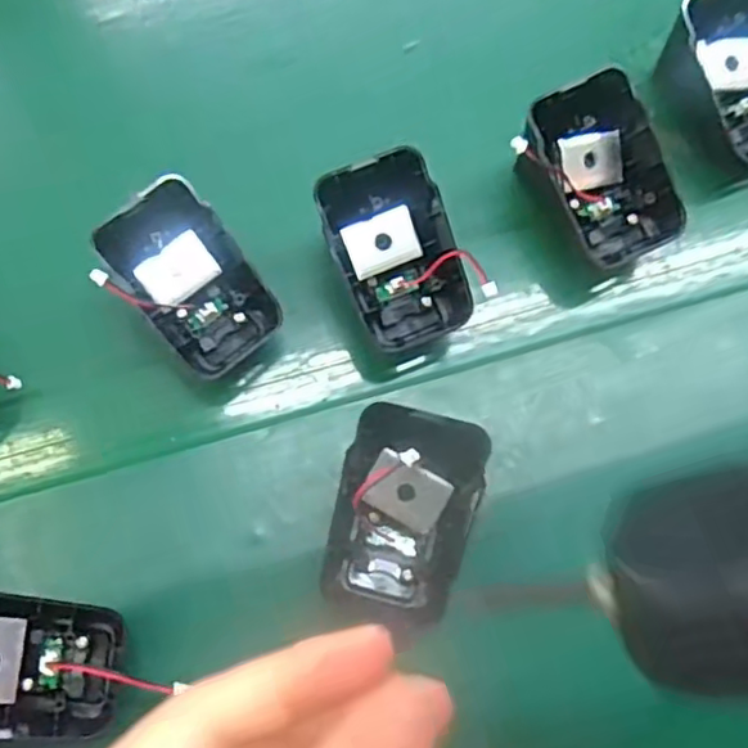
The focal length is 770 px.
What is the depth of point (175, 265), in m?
0.280
